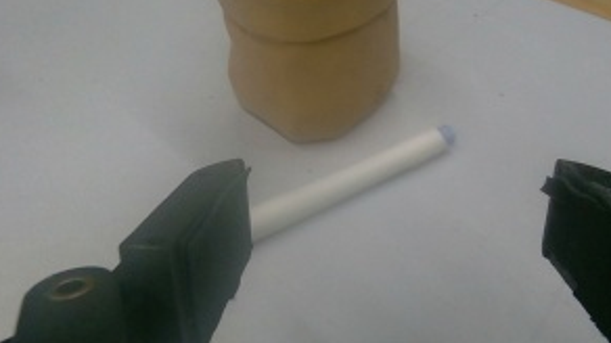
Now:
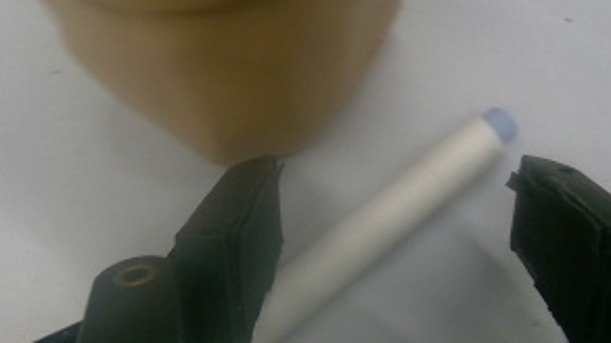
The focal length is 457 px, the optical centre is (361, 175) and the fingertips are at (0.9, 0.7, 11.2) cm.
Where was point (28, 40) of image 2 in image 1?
[200, 80]
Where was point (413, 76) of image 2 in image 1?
[402, 112]
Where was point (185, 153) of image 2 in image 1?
[274, 135]
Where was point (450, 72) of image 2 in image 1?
[423, 111]
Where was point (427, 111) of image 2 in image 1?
[409, 129]
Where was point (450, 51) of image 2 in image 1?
[426, 102]
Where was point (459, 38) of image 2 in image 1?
[432, 97]
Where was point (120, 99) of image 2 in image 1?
[245, 104]
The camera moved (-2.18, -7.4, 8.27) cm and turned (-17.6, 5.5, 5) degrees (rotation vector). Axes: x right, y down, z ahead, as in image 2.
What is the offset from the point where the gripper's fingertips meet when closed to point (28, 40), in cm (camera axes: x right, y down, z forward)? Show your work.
In image 1: (200, 80)
Lens distortion: small
With the camera's turn undone = (200, 80) rotated by (17.6, -5.5, -5) degrees = (109, -70)
Parallax in y = -70 - 40 = -110 px
Pixels from centre = -70 - 175 = -245 px
Depth = (focal length * move down - pixels from centre * move ahead) / parallax = (457 * (-7.4) - (-245) * 8.27) / (-110) = (-3381.8 - (-2026.15)) / (-110) = -1355.65 / (-110) = 12.3 cm
Right of the camera ~ -9.1 cm
Down from the camera ~ -3.7 cm
Offset = (right, down, depth) - fingertips = (-9.1, -3.7, 12.3) - (0.9, 0.7, 11.2) = (-10.0, -4.4, 1.1) cm
Between the fingers? no
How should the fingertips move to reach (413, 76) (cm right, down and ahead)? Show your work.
In image 1: (402, 112)
Lens distortion: small
With the camera's turn undone = (402, 112) rotated by (17.6, -5.5, -5) degrees = (347, -44)
Parallax in y = -44 - 76 = -120 px
Pixels from centre = -44 - 175 = -219 px
Depth = (focal length * move down - pixels from centre * move ahead) / parallax = (457 * (-7.4) - (-219) * 8.27) / (-120) = (-3381.8 - (-1811.13)) / (-120) = -1570.67 / (-120) = 13.1 cm
Right of the camera = (x - centre x) * depth / focal length = (413 - 361) * 13.1 / 457 = 1.5 cm
Down from the camera = (y - centre y) * depth / focal length = (76 - 175) * 13.1 / 457 = -2.8 cm
Offset = (right, down, depth) - fingertips = (1.5, -2.8, 13.1) - (0.9, 0.7, 11.2) = (0.6, -3.5, 1.9) cm
Between the fingers? no
